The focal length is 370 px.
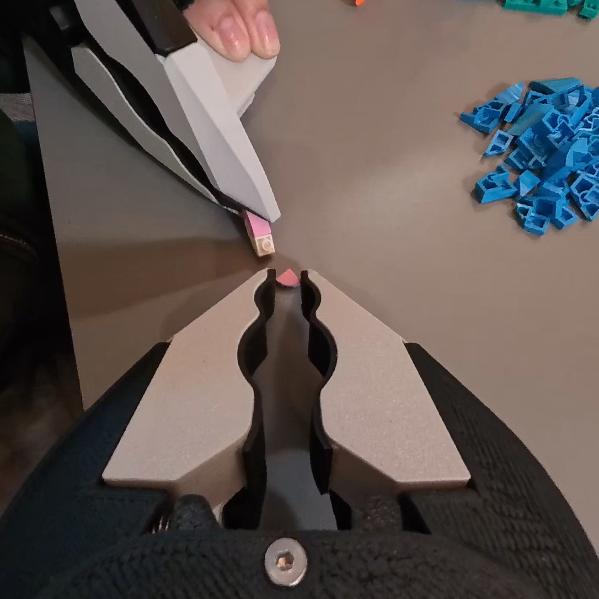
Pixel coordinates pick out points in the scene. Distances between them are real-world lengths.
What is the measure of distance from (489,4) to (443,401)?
0.774ft

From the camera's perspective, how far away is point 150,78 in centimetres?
12.1

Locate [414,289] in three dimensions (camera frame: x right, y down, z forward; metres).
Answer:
(0.048, -0.004, 0.157)

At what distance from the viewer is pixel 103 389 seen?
14.1 cm

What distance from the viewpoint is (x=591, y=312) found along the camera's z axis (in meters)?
0.16

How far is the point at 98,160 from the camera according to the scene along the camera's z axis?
17.2 centimetres

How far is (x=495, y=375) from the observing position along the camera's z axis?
0.483ft

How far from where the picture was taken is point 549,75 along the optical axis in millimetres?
195

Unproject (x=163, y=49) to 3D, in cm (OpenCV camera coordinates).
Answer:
(-4.1, -7.5, 11.1)

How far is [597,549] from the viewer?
0.424 ft

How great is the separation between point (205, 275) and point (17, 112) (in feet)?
0.73

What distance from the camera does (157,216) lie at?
0.16 meters

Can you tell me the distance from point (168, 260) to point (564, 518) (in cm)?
14.9

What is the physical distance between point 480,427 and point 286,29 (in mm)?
216

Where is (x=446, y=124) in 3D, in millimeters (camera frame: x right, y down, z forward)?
(71, -86, 184)

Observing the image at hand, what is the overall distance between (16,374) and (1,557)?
24.3 centimetres

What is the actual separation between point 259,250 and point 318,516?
0.10 metres

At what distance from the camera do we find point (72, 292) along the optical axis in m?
0.15
